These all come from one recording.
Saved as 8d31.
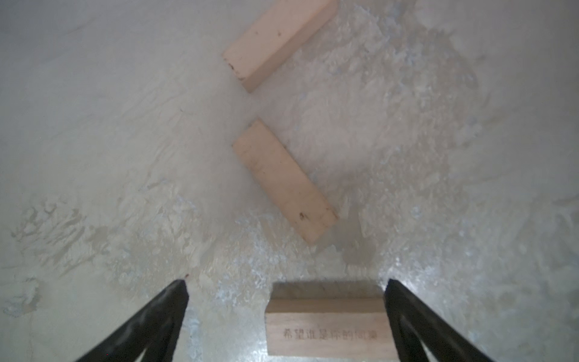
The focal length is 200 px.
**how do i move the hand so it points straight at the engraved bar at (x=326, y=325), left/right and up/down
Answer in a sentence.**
Adjust 25 mm to the right and 38 mm down.

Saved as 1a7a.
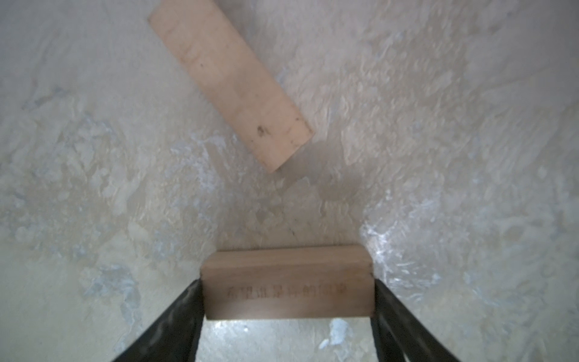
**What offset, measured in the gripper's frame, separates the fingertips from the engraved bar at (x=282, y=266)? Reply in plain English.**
Looks like 1 mm to the left, 18 mm up and 0 mm back.

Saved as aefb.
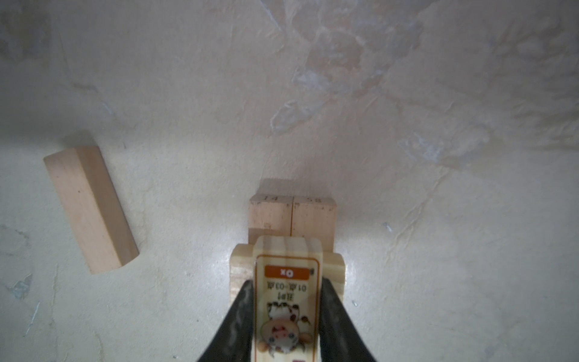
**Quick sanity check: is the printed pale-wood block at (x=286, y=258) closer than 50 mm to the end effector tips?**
Yes

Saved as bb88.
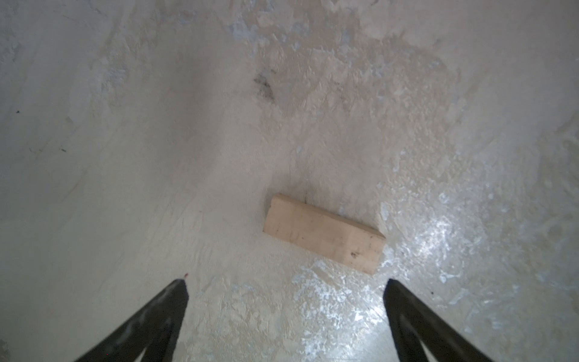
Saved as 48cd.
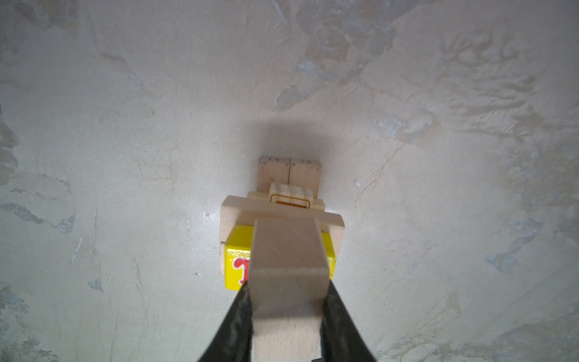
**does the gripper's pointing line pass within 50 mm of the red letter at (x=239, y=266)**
Yes

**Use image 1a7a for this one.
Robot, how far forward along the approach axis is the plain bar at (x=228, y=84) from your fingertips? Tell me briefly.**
Roughly 25 mm ahead of the tips.

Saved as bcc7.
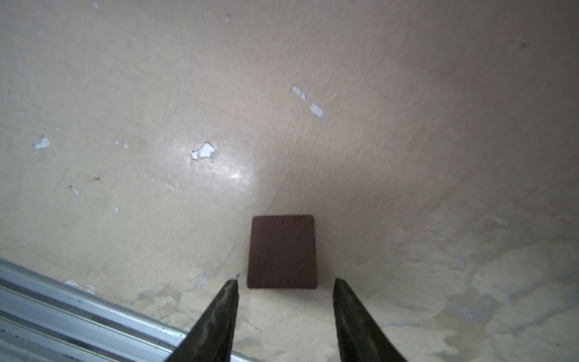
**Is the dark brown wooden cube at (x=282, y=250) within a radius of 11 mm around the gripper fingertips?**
No

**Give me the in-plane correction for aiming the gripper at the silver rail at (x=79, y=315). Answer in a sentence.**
Translate 137 mm to the left and 50 mm down.

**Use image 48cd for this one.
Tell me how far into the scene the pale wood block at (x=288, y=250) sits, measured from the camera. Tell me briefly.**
Looks like 82 mm.

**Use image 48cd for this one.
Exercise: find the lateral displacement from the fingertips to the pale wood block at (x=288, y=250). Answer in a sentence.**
That's 2 mm to the right.

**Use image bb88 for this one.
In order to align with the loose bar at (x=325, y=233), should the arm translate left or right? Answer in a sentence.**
Pretty sure it's right.

